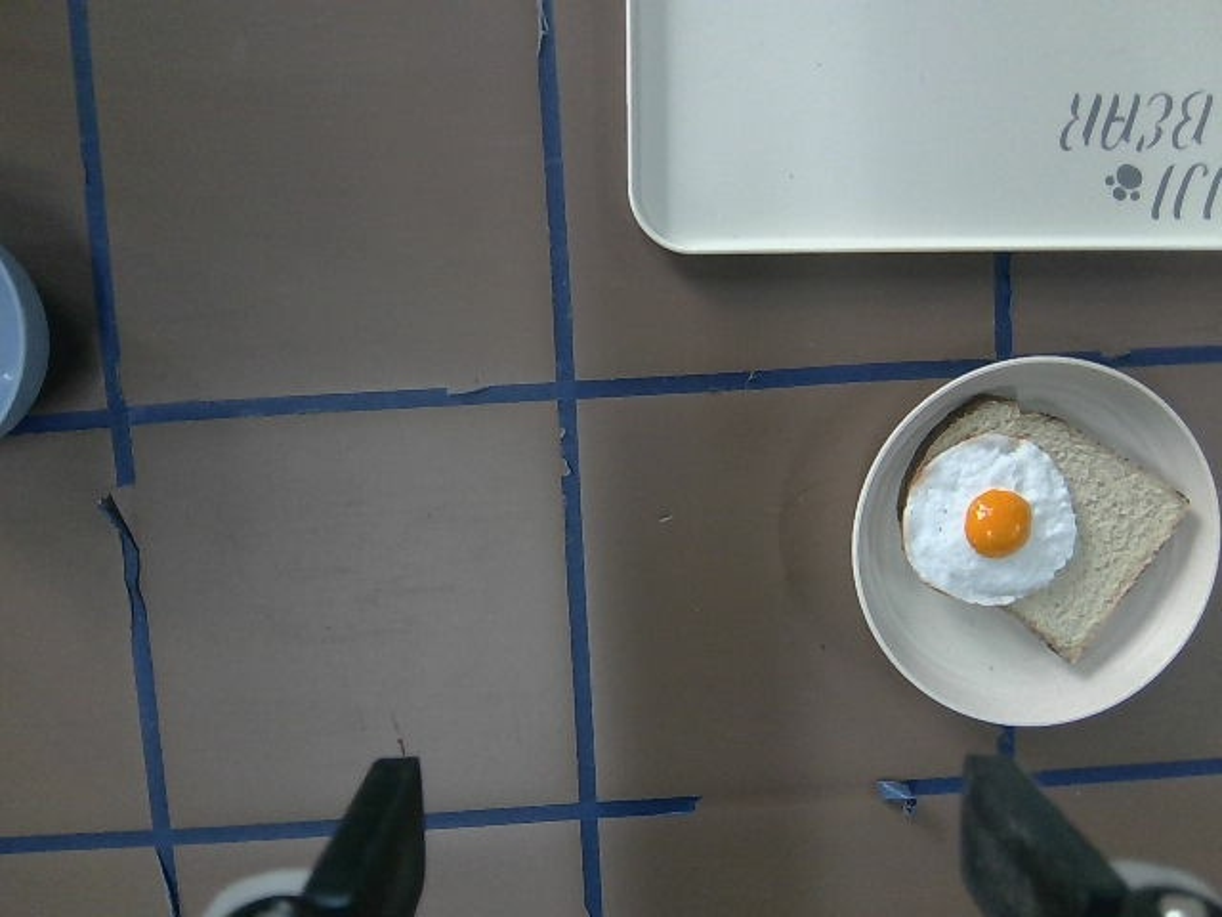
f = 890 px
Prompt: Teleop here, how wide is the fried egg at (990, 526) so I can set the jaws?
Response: Just about 9.1 cm.

